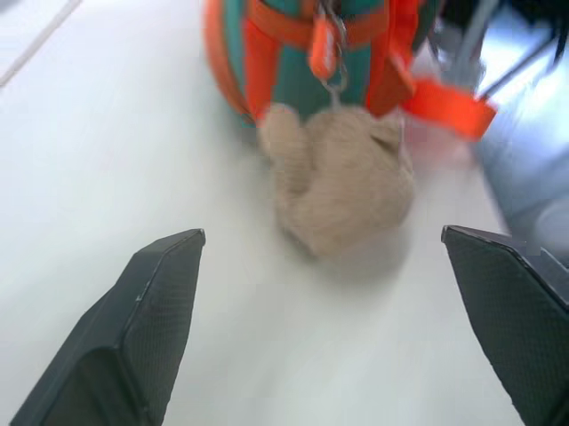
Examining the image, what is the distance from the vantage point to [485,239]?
8.3cm

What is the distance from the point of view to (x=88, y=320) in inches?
2.41

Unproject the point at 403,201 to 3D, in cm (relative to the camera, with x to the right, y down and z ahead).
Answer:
(5.7, -0.7, 16.9)

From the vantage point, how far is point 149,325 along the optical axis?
0.216 feet

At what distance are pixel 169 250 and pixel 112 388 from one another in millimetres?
29

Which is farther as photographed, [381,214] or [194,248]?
[381,214]

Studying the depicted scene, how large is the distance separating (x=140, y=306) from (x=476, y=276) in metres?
0.08

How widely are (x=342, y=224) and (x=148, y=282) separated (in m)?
0.12

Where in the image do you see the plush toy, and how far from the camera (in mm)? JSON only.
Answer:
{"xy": [342, 178], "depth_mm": 168}

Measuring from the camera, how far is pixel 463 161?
0.885 ft

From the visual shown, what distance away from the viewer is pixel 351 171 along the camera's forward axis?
167 mm

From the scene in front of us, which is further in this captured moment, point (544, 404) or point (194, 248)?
point (194, 248)

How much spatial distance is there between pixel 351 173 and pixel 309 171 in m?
0.02

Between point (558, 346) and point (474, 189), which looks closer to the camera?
point (558, 346)

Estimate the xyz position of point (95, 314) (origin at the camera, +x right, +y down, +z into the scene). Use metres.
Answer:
(-0.034, 0.018, 0.062)

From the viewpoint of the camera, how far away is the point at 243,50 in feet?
0.59

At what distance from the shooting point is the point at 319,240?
177 mm

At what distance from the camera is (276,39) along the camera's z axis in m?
0.16
